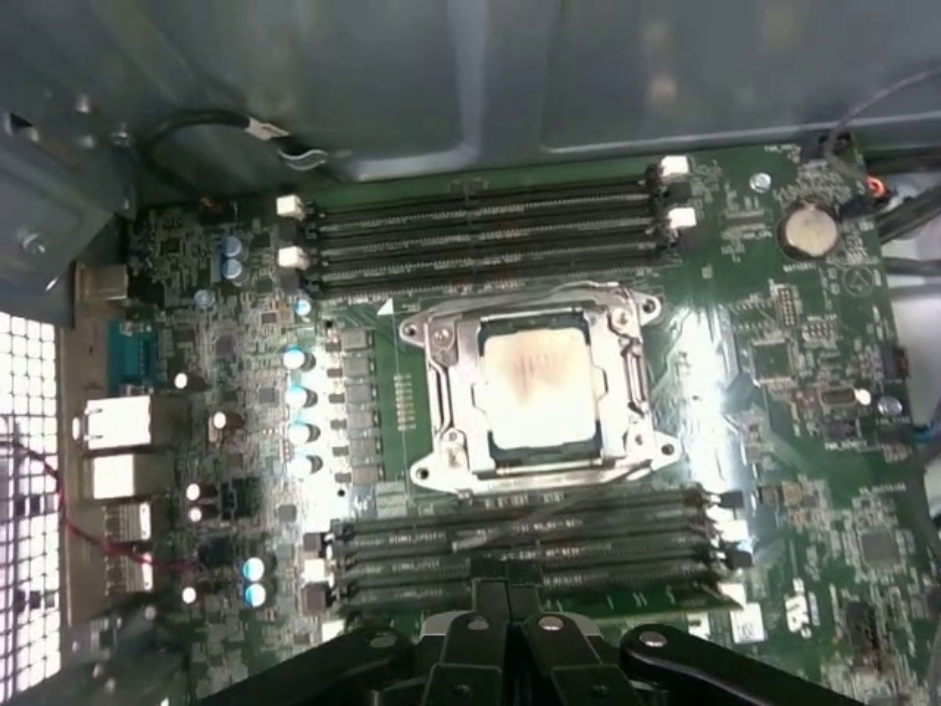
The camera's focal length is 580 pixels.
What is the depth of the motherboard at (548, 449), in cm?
22.7
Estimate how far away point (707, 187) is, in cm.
23.8
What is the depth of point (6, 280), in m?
0.18
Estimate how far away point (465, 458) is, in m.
0.22
